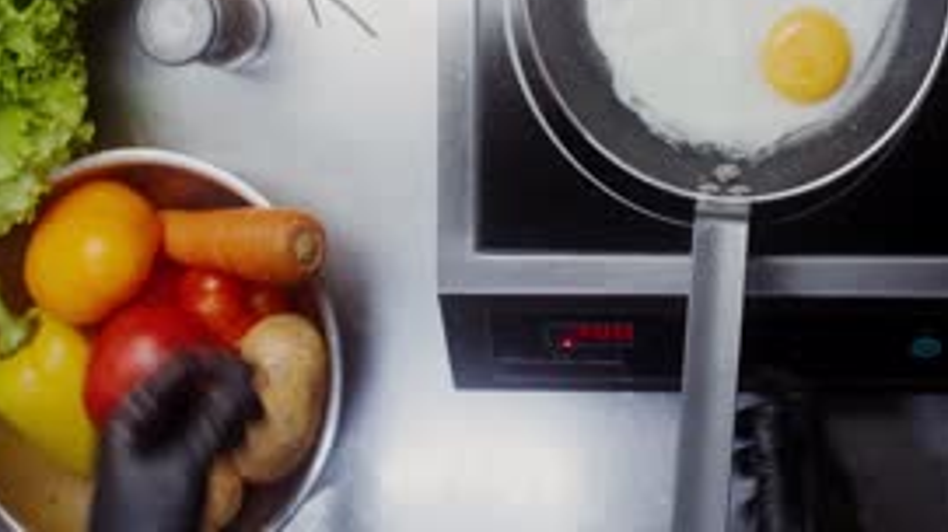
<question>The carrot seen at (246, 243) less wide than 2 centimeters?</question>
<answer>No</answer>
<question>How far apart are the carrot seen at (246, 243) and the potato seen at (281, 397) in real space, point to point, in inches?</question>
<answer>About 3.4 inches, straight-line.</answer>
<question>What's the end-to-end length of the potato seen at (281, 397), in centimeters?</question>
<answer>It's about 9.0 centimeters long.</answer>
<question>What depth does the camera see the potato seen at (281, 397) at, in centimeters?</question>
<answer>I'd estimate 125.2 centimeters.</answer>
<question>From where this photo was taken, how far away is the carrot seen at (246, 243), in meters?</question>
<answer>That's 1.265 meters.</answer>
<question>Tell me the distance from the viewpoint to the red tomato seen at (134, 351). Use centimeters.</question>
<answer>It's 125.5 centimeters away.</answer>
